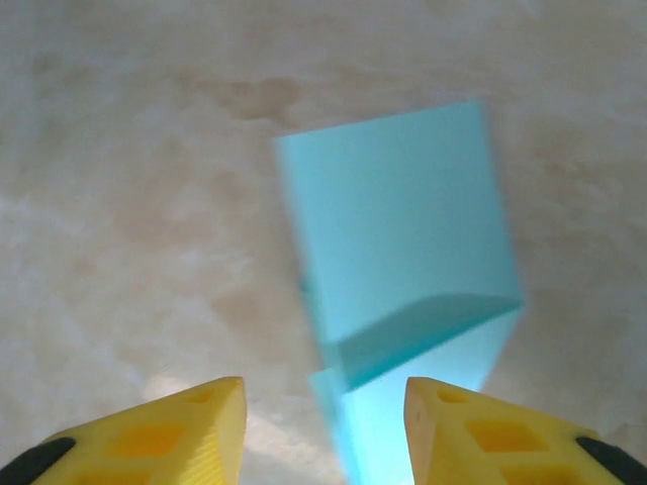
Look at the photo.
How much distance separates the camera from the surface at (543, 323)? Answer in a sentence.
The camera's distance to the surface at (543, 323) comes out to 7.2 in.

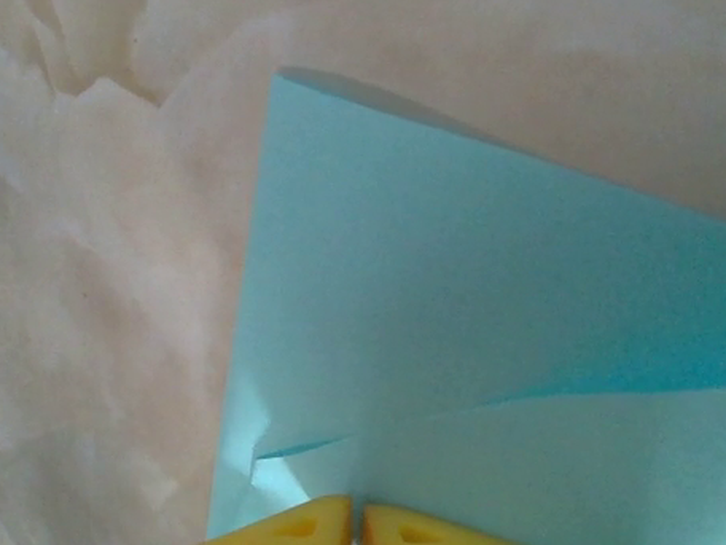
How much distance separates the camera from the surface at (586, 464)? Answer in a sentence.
The camera's distance to the surface at (586, 464) comes out to 2.6 in.

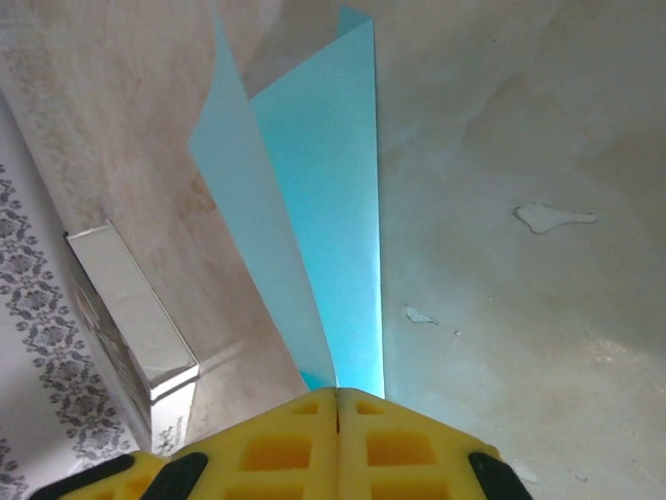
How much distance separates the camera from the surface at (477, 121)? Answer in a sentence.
The camera's distance to the surface at (477, 121) comes out to 3.7 in.

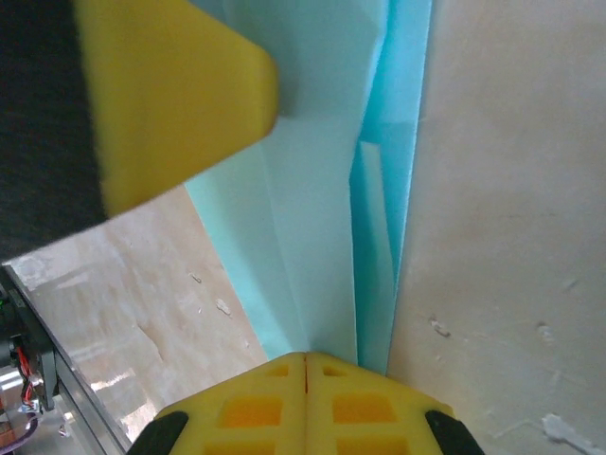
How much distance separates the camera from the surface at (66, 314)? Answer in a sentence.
The camera's distance to the surface at (66, 314) comes out to 10.2 in.

